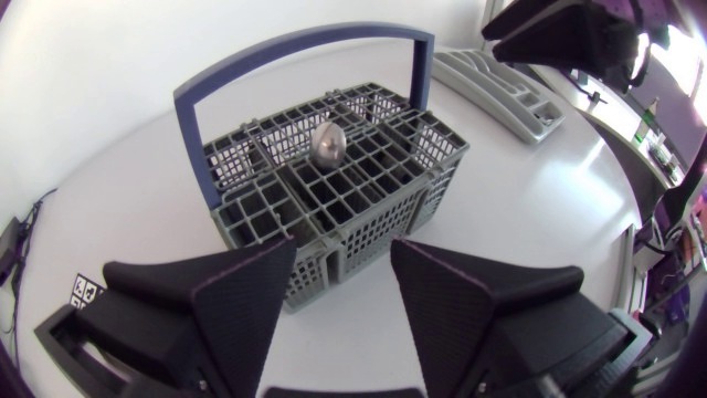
What depth does the camera see the spot at pixel column 202, row 228 at? -> 28.3 cm
Could you estimate how far the spot at pixel column 218, row 107 is from the camera? -> 47.4 cm
In terms of distance to the camera, which is greater: the spot at pixel column 354, row 122 or the spot at pixel column 426, row 171? -> The spot at pixel column 354, row 122
Work out how far the spot at pixel column 344, row 280 is from the camera's viewpoint. -> 24.2 cm
What's farther from the viewpoint: the spot at pixel column 552, row 213 or the spot at pixel column 307, row 386? -> The spot at pixel column 552, row 213
Any idea how far the spot at pixel column 426, row 171 is from the spot at pixel column 202, row 228? -> 27.3 cm
